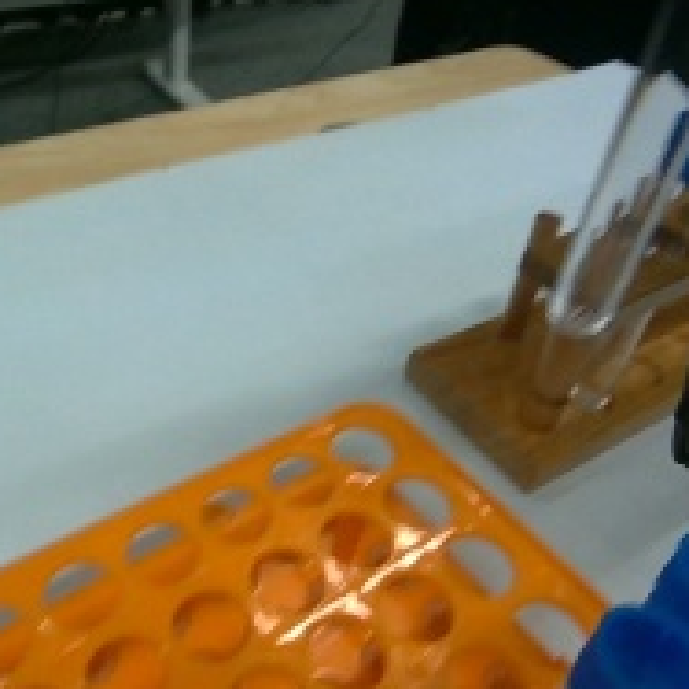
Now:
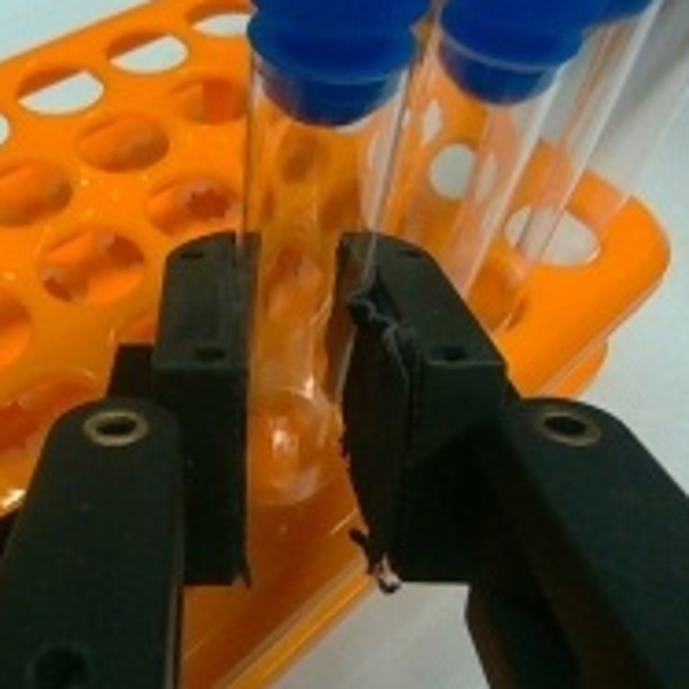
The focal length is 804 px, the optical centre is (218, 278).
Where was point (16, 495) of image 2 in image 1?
out of view
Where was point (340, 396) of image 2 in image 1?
out of view
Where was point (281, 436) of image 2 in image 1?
out of view
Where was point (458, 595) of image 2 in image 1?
out of view
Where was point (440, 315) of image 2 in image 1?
on the gripper
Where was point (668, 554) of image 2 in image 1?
on the gripper
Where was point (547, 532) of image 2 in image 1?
on the gripper
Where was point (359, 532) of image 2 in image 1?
on the gripper
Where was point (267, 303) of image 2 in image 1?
out of view
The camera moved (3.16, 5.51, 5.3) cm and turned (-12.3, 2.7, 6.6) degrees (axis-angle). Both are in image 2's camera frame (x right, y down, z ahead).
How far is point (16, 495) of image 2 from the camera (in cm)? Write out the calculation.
Match in image 1: out of view, so can't triangulate
Depth ≈ 10.5 cm
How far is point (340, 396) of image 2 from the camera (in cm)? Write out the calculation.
Match in image 1: out of view, so can't triangulate
Depth ≈ 8.7 cm
